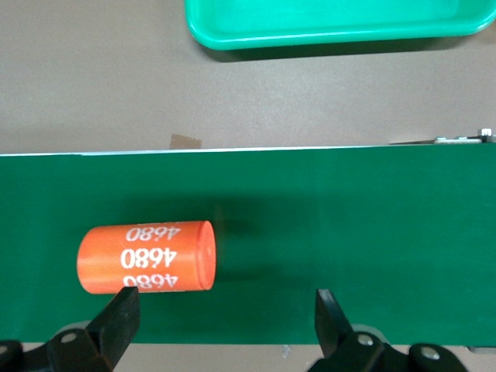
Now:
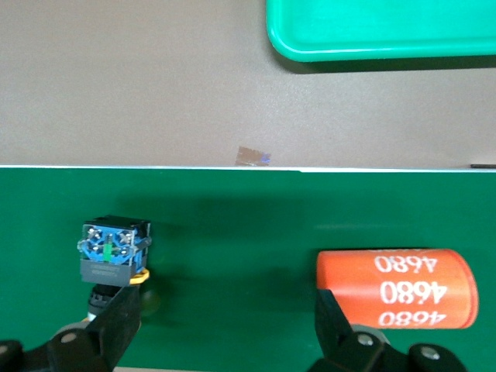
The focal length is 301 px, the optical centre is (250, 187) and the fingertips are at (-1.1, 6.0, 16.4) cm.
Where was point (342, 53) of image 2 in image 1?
[261, 41]
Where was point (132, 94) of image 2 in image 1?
[68, 86]
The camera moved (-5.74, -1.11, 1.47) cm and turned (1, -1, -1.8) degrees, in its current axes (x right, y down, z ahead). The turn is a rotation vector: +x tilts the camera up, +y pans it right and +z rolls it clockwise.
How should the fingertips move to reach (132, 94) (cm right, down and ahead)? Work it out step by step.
Same point in image 1: (68, 86)
Lens distortion: small
Corrected for the turn = (68, 86) rotated by (-1, 1, 1.8) degrees = (79, 87)
Disparity in x = 79 - 132 = -53 px
Pixels from centre = 79 - 250 = -171 px
Depth = (focal length · move right - pixels from centre · move ahead) / disparity = (301 · (-5.74) - (-171) · 1.47) / (-53) = (-1727.74 - (-251.37)) / (-53) = -1476.37 / (-53) = 27.9 cm
Right of the camera = (x - centre x) · depth / focal length = (132 - 250) · 27.9 / 301 = -10.9 cm
Down from the camera = (y - centre y) · depth / focal length = (94 - 187) · 27.9 / 301 = -8.6 cm
From the fingertips = (right, down, depth) - fingertips = (-10.9, -8.6, 27.9) - (-1.1, 6.0, 16.4) = (-9.8, -14.6, 11.5) cm
Between the fingers? no
